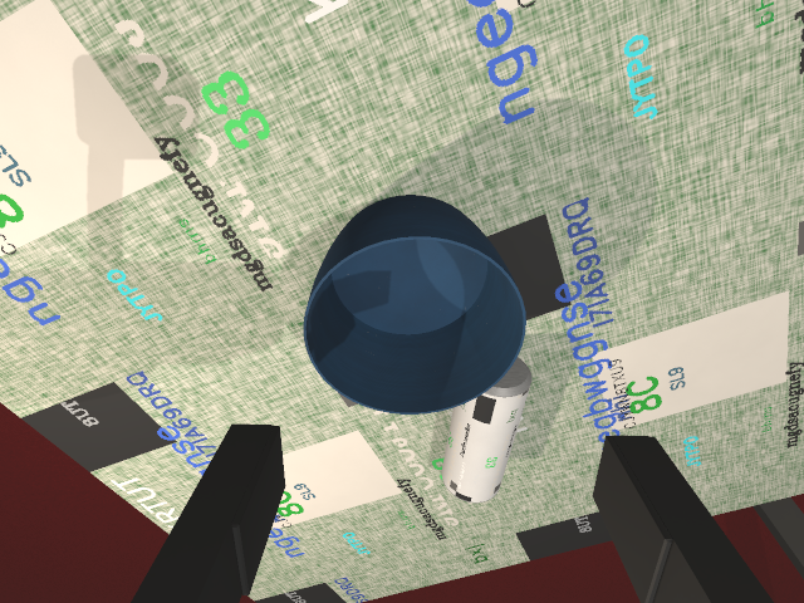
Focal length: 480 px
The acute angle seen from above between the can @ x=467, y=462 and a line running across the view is 86°.
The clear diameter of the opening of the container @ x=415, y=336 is 12 cm.
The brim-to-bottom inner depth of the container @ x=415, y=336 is 7 cm.
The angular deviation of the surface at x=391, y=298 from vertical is 90°.
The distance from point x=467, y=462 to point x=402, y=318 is 13 cm.
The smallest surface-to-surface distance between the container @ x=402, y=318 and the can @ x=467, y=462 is 2 cm.
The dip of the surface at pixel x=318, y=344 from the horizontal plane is 88°.
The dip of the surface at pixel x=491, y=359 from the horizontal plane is 87°.
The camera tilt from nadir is 34°.
